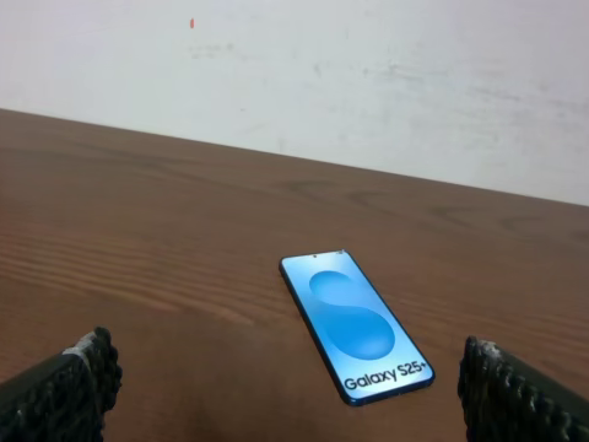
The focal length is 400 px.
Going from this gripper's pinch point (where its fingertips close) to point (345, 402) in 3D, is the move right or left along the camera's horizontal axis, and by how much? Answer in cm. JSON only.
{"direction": "right", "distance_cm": 3.6}

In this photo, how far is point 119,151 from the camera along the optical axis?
54.8 centimetres

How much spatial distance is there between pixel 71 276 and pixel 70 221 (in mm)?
88

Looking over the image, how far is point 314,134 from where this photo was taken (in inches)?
23.23

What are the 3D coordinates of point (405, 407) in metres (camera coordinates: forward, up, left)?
(0.272, -0.128, -0.076)

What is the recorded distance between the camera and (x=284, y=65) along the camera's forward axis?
547mm

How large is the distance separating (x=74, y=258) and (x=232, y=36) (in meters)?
0.355

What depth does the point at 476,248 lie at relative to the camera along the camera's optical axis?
458 mm

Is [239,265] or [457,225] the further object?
[457,225]

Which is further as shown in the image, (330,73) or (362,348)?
(330,73)

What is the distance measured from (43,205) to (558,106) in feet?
2.148

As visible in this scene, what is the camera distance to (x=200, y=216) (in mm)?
439

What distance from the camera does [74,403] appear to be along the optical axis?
0.076 meters

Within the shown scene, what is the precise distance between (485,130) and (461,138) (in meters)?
0.032

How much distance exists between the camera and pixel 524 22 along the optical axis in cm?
49.7

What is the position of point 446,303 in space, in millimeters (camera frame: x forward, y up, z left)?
(371, -77, -141)

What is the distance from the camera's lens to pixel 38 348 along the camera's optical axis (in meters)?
0.272

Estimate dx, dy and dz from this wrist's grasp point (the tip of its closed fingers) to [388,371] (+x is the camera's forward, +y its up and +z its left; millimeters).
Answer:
(192, -75, -69)

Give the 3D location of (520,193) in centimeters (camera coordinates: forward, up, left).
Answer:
(61.1, 4.2, -34.8)

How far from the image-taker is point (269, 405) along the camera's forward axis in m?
0.260

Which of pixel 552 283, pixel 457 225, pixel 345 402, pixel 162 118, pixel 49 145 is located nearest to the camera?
pixel 345 402

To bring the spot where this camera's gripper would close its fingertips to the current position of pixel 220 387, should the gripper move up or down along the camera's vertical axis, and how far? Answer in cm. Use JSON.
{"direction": "down", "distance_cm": 7.8}

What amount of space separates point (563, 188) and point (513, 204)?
0.097m

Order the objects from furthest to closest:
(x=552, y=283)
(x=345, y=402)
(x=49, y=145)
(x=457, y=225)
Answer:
1. (x=49, y=145)
2. (x=457, y=225)
3. (x=552, y=283)
4. (x=345, y=402)

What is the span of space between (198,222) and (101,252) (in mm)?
101

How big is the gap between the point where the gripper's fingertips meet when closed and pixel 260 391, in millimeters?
192
